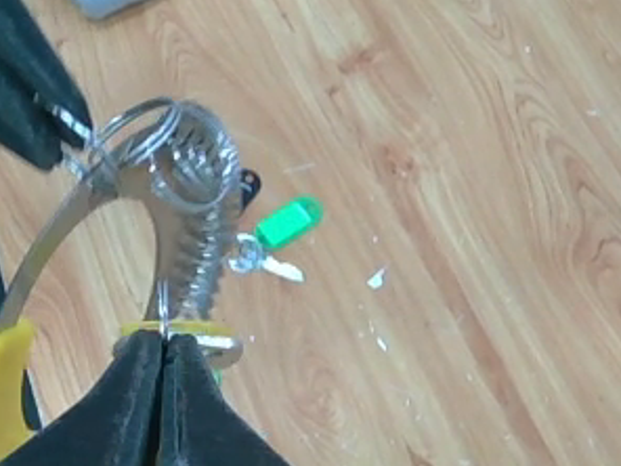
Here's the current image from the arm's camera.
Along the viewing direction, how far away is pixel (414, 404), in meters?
The z-distance from the camera to pixel (414, 404) is 0.492 m.
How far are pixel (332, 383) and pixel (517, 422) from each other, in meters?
In the real scene, pixel (332, 383) and pixel (517, 422) are separated by 0.108 m, point to point.
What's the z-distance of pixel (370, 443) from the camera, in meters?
Pixel (370, 443) sits 0.482 m from the camera.
